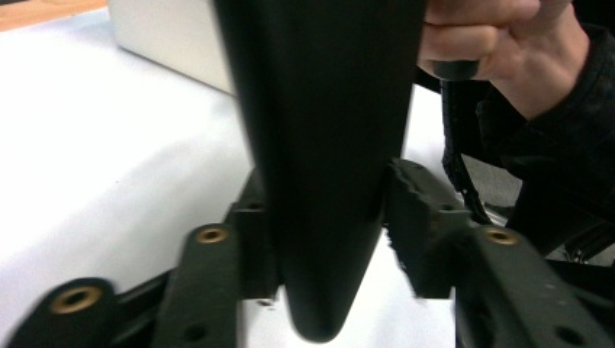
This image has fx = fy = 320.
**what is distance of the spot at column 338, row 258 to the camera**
9.3cm.

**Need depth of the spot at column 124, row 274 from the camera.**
18.7cm.

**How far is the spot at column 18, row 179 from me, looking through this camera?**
21.4cm.

